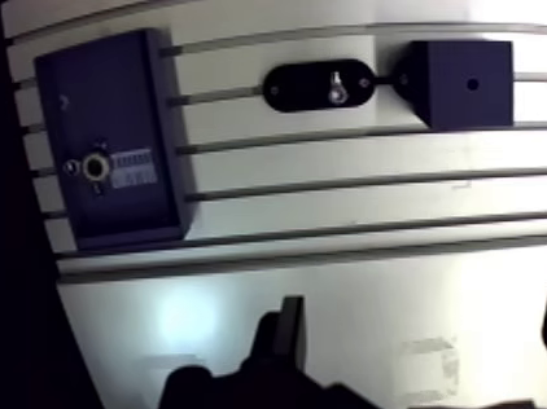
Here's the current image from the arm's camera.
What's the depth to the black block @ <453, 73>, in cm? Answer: Approximately 38.0 cm
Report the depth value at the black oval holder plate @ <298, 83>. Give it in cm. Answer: Approximately 43.6 cm
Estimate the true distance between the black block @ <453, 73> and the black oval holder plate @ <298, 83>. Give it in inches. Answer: Approximately 5.6 in
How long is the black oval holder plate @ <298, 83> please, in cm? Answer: Approximately 10.4 cm
